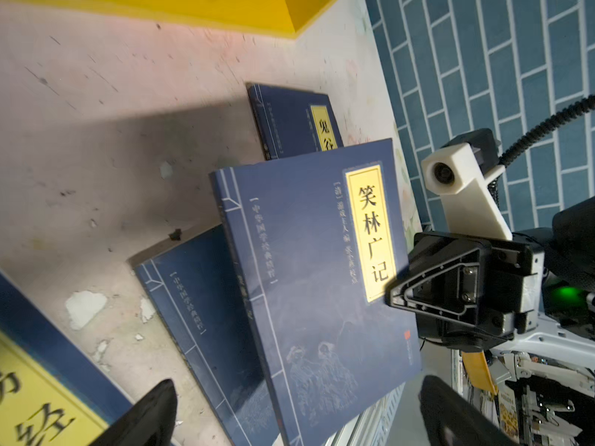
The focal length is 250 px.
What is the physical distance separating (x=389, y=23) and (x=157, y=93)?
0.580 m

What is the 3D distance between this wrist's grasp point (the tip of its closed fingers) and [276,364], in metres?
0.067

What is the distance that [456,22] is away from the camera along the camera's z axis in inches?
20.17

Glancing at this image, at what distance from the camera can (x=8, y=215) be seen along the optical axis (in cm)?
12.6

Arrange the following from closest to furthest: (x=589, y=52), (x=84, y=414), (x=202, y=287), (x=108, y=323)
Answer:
(x=84, y=414)
(x=108, y=323)
(x=202, y=287)
(x=589, y=52)

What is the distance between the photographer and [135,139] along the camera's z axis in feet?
0.569

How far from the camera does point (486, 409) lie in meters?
0.925

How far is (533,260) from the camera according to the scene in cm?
17.8

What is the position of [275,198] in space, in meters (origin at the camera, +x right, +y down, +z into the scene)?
(-0.013, -0.013, 0.150)

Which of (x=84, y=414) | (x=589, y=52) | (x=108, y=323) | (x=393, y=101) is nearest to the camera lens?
(x=84, y=414)

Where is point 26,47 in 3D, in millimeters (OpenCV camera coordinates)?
(-145, -89, 142)

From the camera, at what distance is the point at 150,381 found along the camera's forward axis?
6.24 inches

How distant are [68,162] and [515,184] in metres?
0.727

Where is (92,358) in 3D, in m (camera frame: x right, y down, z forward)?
(-0.118, 0.073, 0.140)

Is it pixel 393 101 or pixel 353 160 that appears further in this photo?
pixel 393 101

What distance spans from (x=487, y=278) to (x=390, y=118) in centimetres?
42.7

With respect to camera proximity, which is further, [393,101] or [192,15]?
[393,101]

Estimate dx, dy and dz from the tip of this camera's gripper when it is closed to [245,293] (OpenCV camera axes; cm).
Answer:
(-3.1, -1.8, 5.2)

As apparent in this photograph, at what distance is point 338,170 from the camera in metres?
0.172

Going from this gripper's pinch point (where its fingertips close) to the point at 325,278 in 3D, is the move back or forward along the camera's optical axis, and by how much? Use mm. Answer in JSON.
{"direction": "forward", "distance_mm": 75}

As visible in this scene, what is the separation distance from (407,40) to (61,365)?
2.343 ft

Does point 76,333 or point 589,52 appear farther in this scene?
point 589,52

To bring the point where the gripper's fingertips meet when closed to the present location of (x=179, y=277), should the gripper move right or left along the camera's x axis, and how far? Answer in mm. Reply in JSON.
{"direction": "left", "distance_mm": 83}

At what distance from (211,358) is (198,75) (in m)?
0.211

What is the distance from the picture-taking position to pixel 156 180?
179mm

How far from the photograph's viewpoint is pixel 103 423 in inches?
4.98

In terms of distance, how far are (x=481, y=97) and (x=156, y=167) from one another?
632 mm
